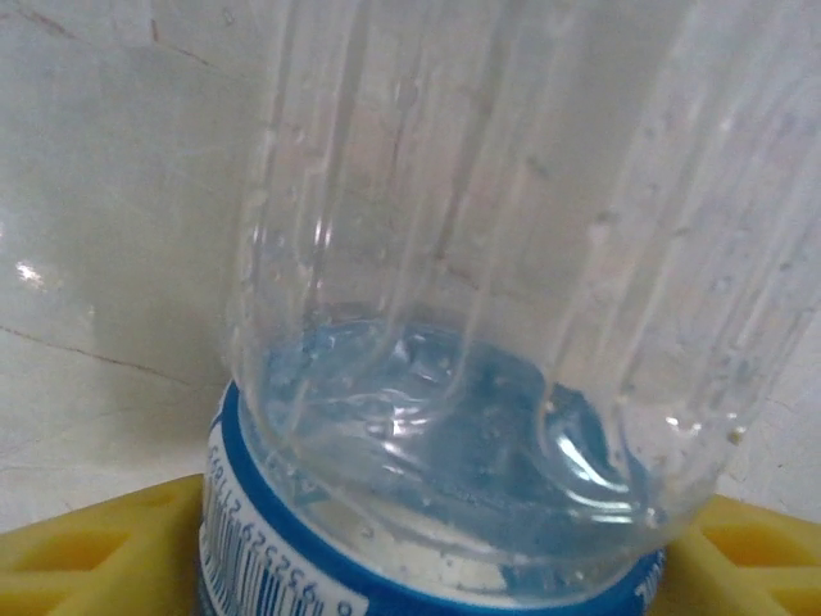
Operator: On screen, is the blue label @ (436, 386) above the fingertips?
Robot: yes
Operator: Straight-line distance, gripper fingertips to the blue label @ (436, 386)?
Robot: approx 23 millimeters
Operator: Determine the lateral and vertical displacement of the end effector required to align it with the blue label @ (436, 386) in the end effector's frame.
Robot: right 5 millimeters and up 22 millimeters
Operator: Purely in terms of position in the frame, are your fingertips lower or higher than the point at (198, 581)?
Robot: higher
